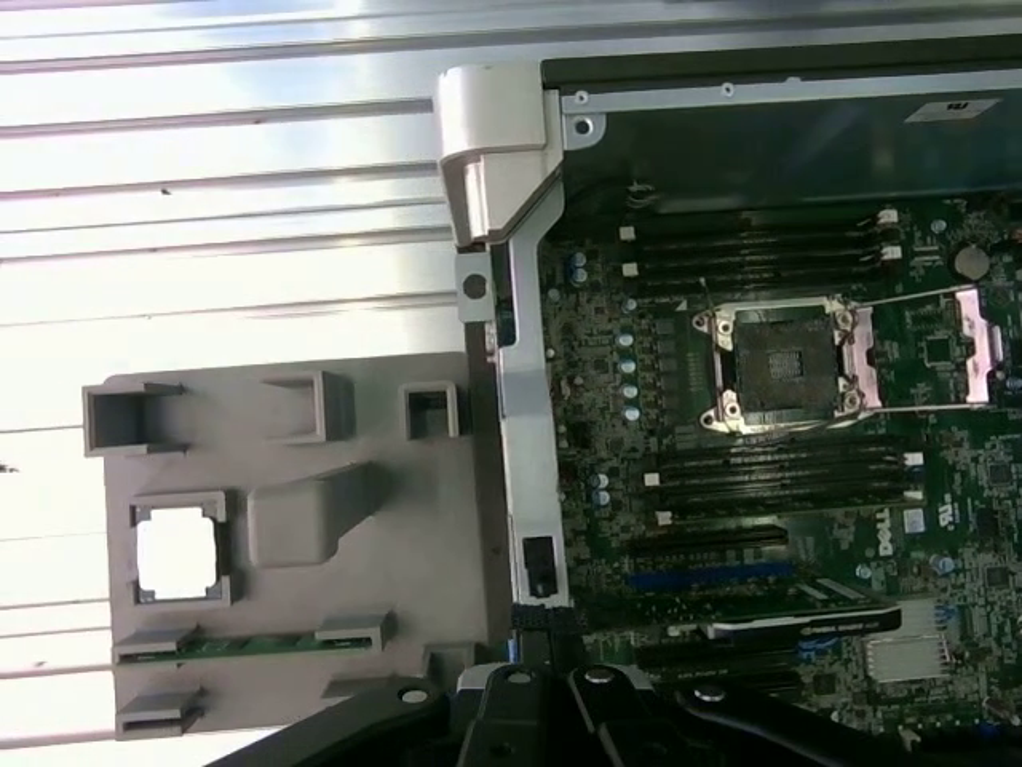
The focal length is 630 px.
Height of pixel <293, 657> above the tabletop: 2 centimetres.
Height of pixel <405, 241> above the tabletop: 0 centimetres.
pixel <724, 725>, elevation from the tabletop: 27 centimetres.
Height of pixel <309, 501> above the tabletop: 14 centimetres.
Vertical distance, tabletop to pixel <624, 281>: 2 centimetres.
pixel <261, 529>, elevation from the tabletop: 14 centimetres.
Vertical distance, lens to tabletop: 37 centimetres.
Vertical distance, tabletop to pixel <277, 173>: 0 centimetres.
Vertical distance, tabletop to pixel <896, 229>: 3 centimetres.
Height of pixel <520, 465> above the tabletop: 16 centimetres.
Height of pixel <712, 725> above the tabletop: 27 centimetres.
